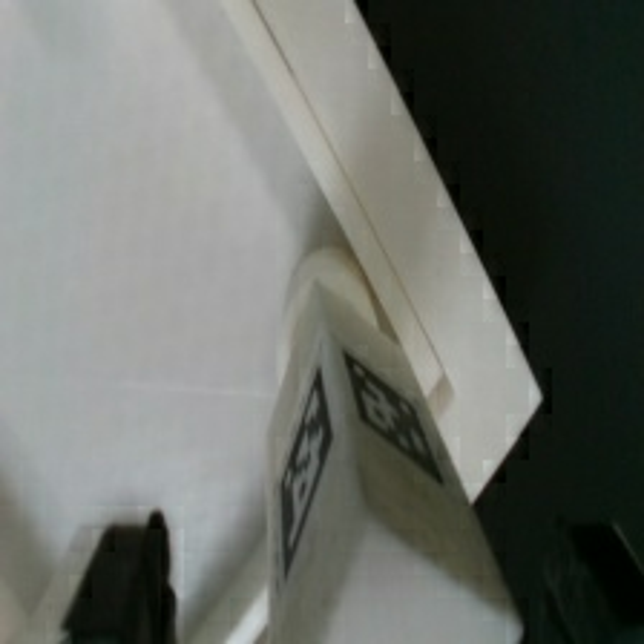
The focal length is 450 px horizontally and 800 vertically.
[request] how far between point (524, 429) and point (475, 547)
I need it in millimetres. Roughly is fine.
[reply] 104 millimetres
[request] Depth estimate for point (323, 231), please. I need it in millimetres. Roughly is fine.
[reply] 161 millimetres
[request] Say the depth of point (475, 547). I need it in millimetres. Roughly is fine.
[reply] 82 millimetres
